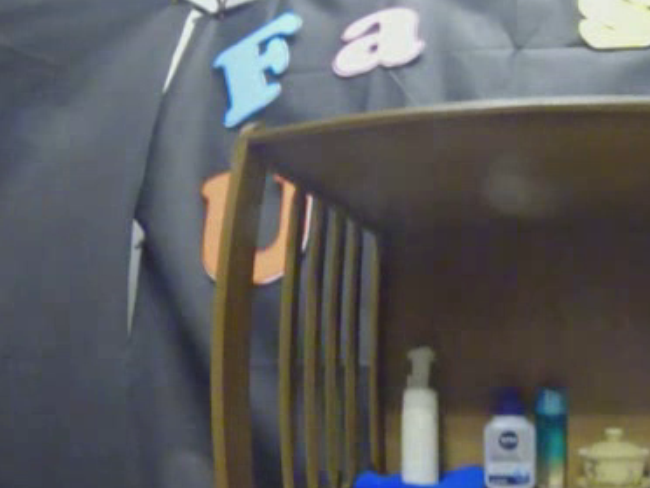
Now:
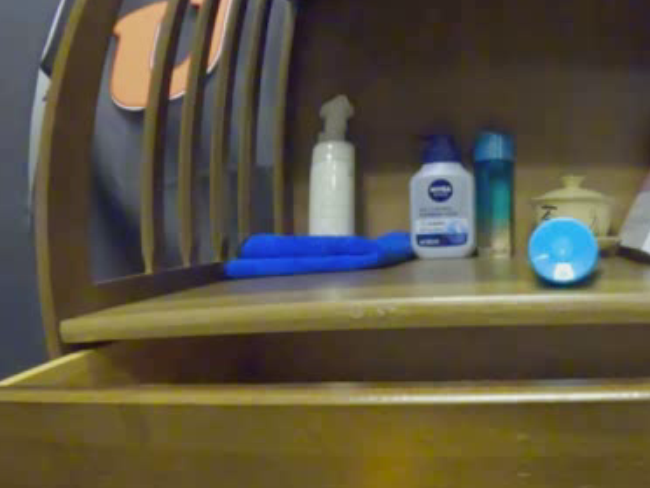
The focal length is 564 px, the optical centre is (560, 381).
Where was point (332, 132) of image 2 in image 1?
[419, 377]
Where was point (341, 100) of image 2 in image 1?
[425, 349]
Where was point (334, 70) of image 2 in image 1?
[416, 306]
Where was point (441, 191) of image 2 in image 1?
[509, 441]
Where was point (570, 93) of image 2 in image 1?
[615, 345]
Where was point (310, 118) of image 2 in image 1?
[399, 354]
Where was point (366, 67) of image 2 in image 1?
[443, 306]
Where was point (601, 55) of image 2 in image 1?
[641, 307]
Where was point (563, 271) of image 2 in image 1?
out of view
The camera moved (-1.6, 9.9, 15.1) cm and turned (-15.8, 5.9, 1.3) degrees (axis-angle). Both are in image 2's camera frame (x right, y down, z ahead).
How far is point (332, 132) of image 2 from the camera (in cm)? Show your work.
In image 1: (419, 377)
Lens distortion: too large to triangulate
Depth by eye: about 47.2 cm
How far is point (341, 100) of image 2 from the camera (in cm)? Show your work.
In image 1: (425, 349)
Lens distortion: too large to triangulate
Depth by eye: about 46.3 cm
